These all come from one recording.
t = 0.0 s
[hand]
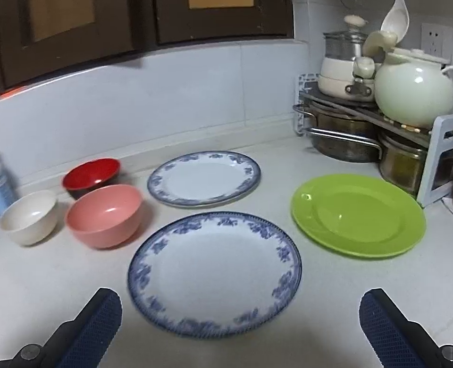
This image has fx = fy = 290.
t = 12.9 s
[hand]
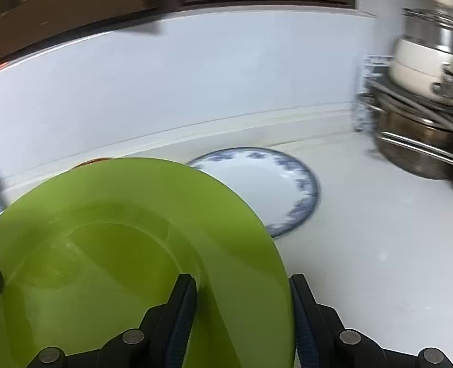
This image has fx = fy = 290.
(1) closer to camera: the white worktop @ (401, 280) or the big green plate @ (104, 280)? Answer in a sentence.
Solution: Comparing how far the white worktop @ (401, 280) and the big green plate @ (104, 280) are from the camera, the nearer is the big green plate.
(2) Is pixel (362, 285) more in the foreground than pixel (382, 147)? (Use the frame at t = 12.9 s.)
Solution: yes
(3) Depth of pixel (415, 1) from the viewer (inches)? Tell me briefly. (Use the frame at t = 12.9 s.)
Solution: The distance from the camera to pixel (415, 1) is 16.0 inches.
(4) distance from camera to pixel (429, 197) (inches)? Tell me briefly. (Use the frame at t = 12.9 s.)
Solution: The camera is separated from pixel (429, 197) by 14.7 inches.
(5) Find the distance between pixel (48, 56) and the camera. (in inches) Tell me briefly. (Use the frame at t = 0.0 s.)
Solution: The camera sees pixel (48, 56) at a depth of 18.7 inches.
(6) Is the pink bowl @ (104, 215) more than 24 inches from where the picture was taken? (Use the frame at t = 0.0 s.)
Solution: no
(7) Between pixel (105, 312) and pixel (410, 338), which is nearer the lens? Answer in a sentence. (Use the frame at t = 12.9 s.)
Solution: For pixel (410, 338) versus pixel (105, 312), closer to the camera is pixel (105, 312).
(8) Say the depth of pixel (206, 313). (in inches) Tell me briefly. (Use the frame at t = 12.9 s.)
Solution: Looking through the camera, pixel (206, 313) is about 4.2 inches away.
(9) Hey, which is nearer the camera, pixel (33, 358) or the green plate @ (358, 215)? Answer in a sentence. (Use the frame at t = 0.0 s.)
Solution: Looking at pixel (33, 358) and the green plate @ (358, 215), the camera sits closer to pixel (33, 358).
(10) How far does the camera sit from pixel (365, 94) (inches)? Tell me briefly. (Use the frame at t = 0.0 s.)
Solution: Pixel (365, 94) appears at a camera distance of 20.2 inches.
